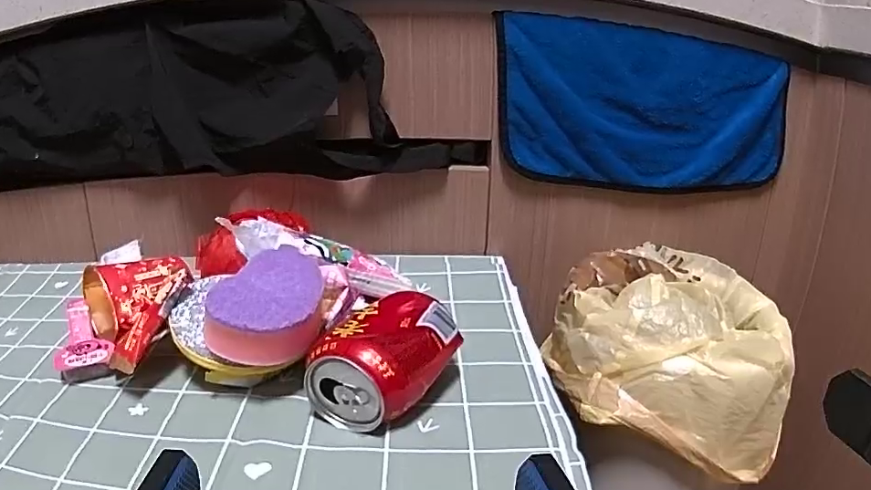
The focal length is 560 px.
From the camera's viewpoint, would 'go right of the heart-shaped purple sponge' be a good hint for finding the pink packet at pixel <79, 346>?
no
A list of the two items meant to run from left to right was accidentally written right to left. Which item heads that mistaken list, the heart-shaped purple sponge or the pink packet at pixel <79, 346>?
the heart-shaped purple sponge
If the robot kept only the left half of the image, would the part of the bin at pixel <673, 369> still be visible?
no
